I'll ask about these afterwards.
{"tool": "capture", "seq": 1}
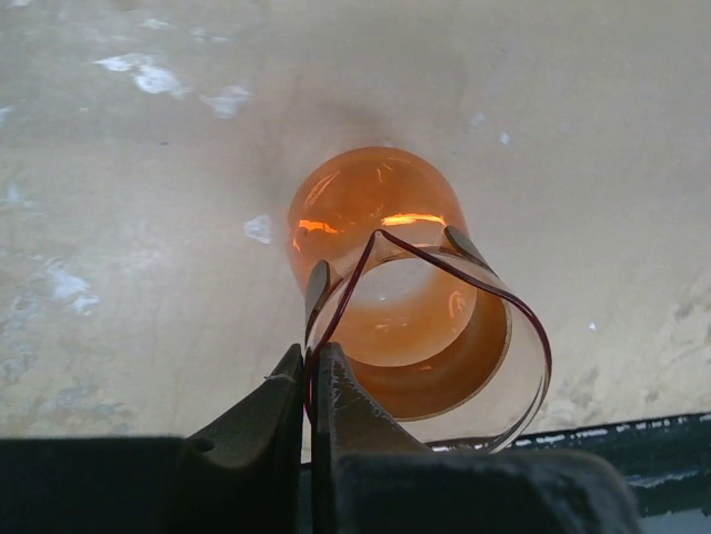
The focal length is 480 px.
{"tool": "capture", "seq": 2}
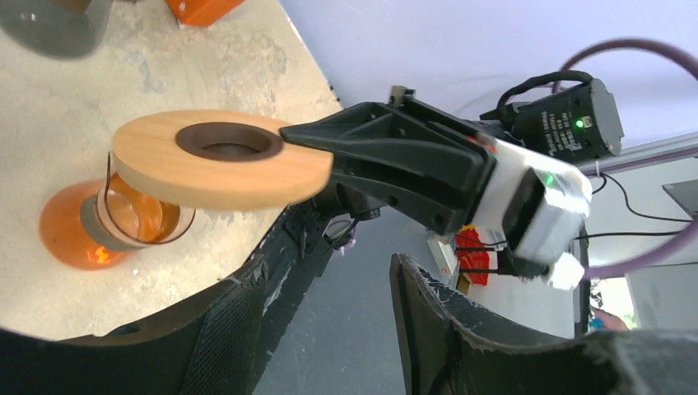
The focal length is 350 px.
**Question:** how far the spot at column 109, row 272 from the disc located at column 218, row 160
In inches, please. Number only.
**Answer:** 10.8

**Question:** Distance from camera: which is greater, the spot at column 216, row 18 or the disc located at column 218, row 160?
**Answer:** spot at column 216, row 18

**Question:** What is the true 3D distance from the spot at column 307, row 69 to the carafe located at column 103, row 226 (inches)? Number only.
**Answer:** 20.9

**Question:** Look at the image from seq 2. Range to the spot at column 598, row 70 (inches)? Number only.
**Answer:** 24.1

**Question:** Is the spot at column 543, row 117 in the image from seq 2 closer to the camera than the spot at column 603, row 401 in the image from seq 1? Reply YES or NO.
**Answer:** YES

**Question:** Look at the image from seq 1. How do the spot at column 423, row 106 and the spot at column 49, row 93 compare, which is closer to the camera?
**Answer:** spot at column 49, row 93

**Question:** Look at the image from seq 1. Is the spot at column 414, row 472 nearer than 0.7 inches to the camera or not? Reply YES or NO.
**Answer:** NO

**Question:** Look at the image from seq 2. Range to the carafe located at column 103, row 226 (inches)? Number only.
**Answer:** 10.6

